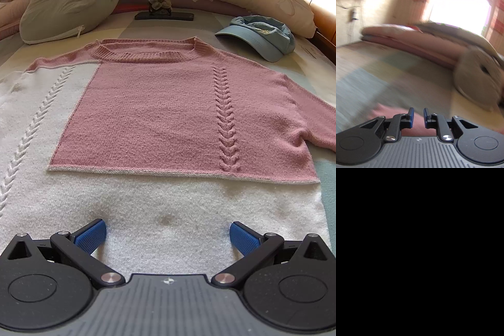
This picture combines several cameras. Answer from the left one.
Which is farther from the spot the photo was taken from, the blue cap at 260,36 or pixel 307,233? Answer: the blue cap at 260,36
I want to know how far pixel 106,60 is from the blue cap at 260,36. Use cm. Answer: 33.3 cm
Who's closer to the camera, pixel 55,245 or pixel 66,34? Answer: pixel 55,245
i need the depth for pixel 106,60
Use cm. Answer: 26.7 cm
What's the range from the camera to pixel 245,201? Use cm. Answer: 15.8 cm
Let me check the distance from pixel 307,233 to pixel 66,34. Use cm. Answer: 59.0 cm
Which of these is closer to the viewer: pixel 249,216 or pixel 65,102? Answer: pixel 249,216
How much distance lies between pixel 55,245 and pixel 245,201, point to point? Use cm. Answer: 14.7 cm
